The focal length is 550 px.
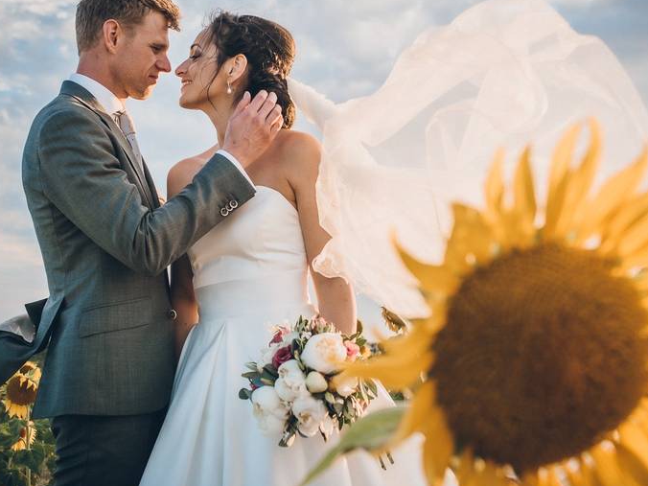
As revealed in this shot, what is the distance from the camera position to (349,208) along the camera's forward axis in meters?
1.69

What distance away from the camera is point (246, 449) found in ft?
8.22

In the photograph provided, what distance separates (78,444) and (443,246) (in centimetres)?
214

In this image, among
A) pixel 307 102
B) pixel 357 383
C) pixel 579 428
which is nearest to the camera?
pixel 579 428

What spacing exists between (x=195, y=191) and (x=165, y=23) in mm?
1705

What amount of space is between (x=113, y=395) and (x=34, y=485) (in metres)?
3.51

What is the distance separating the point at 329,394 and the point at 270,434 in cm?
35

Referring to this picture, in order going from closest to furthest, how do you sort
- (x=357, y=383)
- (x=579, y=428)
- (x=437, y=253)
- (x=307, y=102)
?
(x=579, y=428)
(x=437, y=253)
(x=357, y=383)
(x=307, y=102)

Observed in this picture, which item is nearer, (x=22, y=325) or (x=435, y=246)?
(x=435, y=246)

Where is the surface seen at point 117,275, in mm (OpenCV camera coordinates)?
(-1014, 158, 2765)

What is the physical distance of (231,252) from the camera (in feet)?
10.1

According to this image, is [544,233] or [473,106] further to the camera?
[473,106]

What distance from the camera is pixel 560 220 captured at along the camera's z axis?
0.84m

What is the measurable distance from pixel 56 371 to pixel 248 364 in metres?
1.13

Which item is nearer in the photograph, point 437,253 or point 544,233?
point 544,233

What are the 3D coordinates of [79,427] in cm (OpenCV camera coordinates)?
(-115, 86, 267)

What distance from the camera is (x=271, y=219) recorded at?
9.97ft

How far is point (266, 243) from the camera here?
3.05m

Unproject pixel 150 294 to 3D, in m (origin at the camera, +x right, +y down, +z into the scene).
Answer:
(-0.89, 0.26, 2.88)

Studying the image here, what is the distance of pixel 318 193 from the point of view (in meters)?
1.79

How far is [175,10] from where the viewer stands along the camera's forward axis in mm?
3813

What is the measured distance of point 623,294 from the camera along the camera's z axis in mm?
828

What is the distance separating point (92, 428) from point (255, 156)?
151 centimetres
